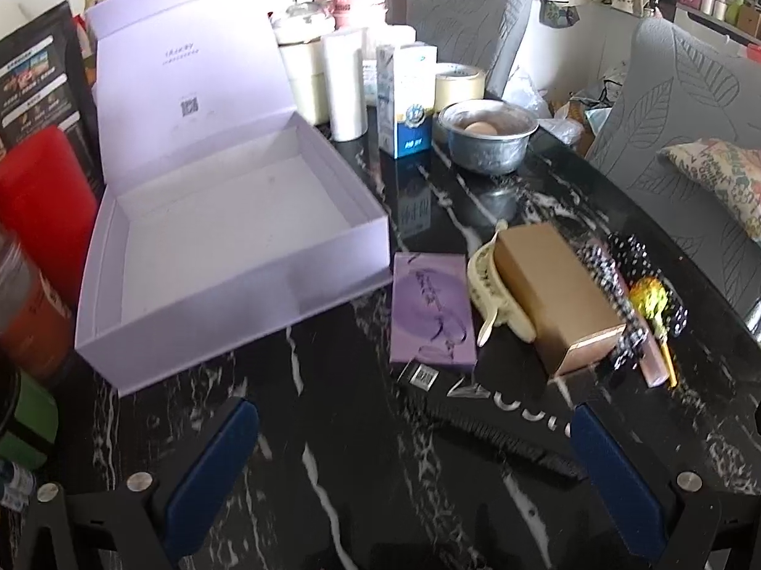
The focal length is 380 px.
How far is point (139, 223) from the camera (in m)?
0.323
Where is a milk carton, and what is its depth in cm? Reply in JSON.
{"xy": [406, 69], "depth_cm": 31.8}
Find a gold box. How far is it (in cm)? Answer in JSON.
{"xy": [578, 325], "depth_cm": 20.1}
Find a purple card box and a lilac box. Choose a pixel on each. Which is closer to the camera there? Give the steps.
Purple card box: pixel (430, 300), depth ≈ 24.2 cm
Lilac box: pixel (235, 225), depth ≈ 31.5 cm
Comparison: 24.2 < 31.5
Closer to the camera: purple card box
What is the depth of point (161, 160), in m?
0.309
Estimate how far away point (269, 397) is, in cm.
21.3
